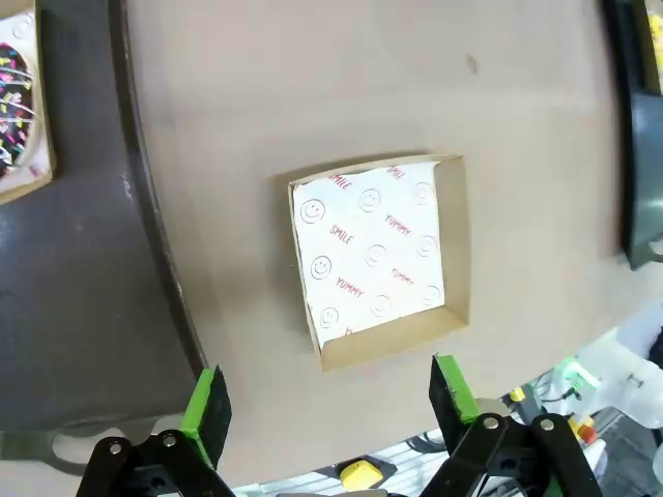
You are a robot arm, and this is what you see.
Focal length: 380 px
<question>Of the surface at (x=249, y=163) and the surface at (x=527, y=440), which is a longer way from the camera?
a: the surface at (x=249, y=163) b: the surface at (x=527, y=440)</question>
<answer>a</answer>
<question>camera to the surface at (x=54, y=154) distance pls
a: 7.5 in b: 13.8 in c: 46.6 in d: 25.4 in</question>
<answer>a</answer>
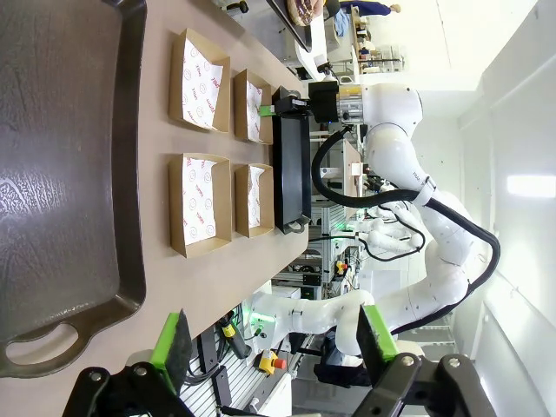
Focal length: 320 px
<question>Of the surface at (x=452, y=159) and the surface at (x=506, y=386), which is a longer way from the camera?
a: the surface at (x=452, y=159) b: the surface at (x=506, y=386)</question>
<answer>a</answer>
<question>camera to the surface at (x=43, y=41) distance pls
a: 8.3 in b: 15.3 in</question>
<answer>a</answer>
